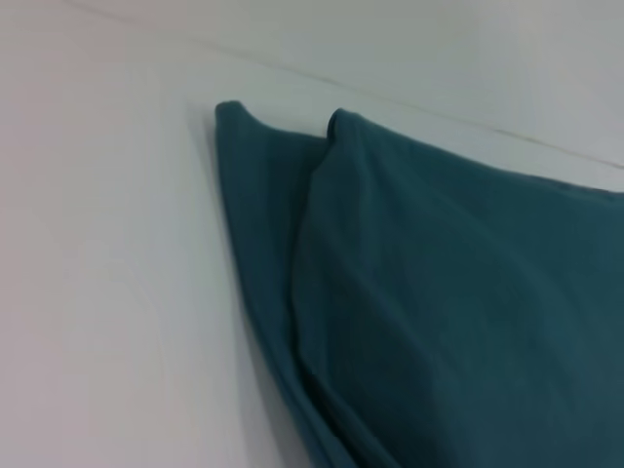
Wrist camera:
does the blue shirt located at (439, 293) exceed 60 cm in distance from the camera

No.

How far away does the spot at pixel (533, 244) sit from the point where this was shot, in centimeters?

35.6

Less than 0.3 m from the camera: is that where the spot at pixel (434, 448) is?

Yes.

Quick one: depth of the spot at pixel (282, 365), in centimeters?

22.6

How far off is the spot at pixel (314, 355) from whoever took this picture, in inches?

9.3

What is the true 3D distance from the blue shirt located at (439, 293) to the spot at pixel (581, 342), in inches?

3.8

